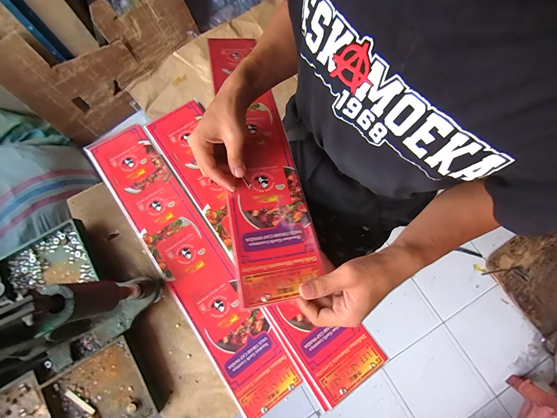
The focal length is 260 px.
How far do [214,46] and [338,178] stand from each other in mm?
404

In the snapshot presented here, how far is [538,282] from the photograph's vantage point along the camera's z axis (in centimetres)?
116.9

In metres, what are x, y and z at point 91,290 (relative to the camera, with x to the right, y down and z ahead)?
(-0.224, 0.097, 0.310)

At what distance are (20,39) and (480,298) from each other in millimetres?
2178

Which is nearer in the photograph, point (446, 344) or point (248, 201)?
point (248, 201)

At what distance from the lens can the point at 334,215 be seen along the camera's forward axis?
554mm

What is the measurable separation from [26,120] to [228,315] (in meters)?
1.429

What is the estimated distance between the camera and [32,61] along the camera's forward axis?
40.87 inches

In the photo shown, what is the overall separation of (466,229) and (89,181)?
1352 millimetres

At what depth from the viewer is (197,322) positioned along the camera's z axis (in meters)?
0.440

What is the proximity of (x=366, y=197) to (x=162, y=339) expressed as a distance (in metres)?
0.435

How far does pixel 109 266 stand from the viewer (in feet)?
1.522

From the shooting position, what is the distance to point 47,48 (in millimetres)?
1075

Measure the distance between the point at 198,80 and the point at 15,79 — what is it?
0.714m

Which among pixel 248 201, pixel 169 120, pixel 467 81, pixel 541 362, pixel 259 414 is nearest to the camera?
pixel 467 81

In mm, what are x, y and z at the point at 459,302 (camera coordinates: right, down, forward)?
(805, 418, 1159)

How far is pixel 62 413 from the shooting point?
41.0 cm

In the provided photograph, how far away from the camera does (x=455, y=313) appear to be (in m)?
1.142

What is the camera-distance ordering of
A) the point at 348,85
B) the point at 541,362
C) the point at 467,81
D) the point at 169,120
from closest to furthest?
the point at 467,81 < the point at 348,85 < the point at 169,120 < the point at 541,362

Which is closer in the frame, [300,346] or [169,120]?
[300,346]

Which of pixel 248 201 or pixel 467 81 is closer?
pixel 467 81

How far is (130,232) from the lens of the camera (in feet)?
1.605

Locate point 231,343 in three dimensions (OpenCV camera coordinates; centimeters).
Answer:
(-7.9, 22.6, 43.5)
